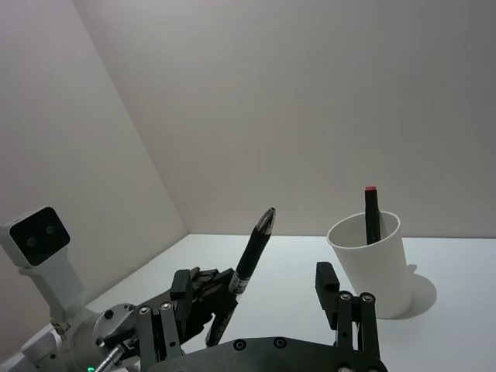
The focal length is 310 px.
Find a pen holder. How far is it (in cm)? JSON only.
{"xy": [374, 267], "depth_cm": 34.1}
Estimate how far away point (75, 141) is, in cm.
76.1
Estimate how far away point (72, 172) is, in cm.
75.2
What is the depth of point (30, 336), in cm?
68.3
